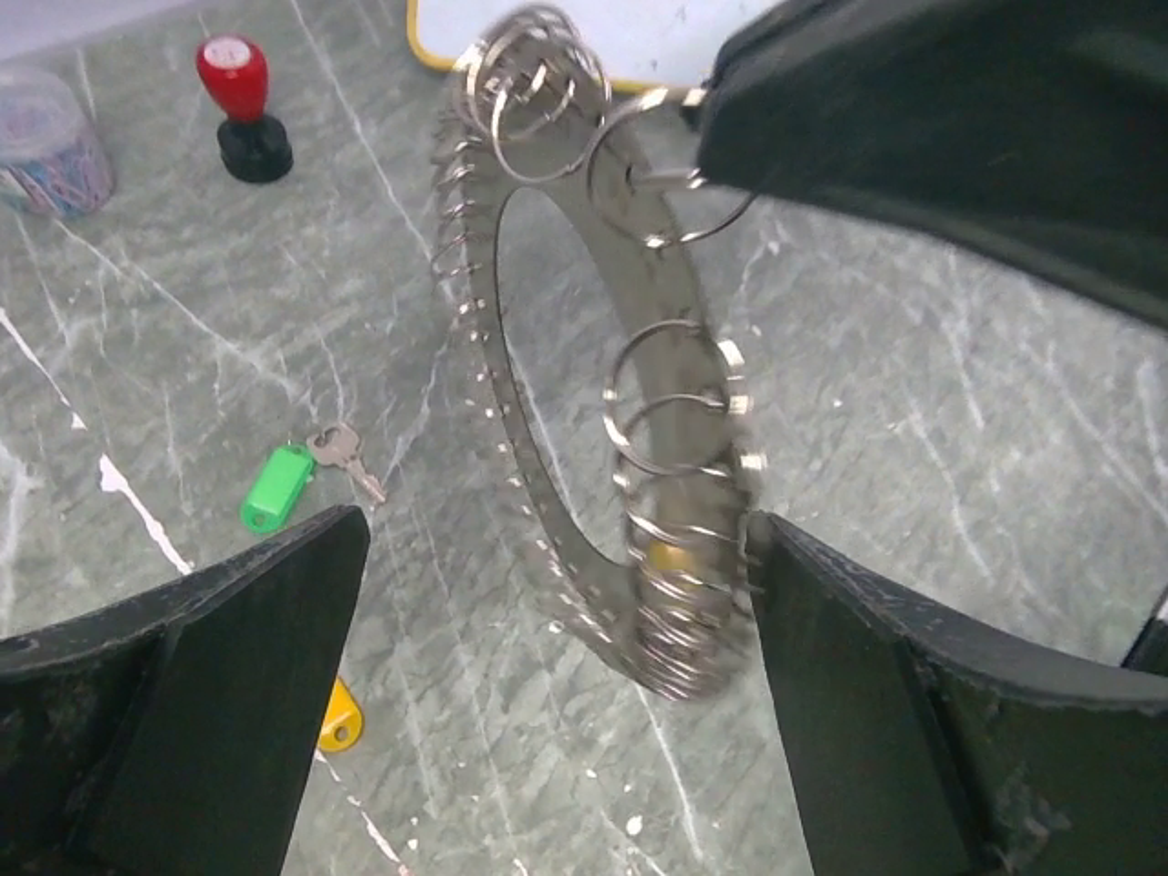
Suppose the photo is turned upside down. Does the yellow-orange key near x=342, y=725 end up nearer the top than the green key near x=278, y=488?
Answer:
Yes.
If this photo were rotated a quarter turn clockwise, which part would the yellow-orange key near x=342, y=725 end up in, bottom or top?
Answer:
Top.
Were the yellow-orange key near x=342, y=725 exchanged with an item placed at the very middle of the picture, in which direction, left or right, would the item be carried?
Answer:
Left.
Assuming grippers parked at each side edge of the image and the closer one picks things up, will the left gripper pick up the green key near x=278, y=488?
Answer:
Yes.
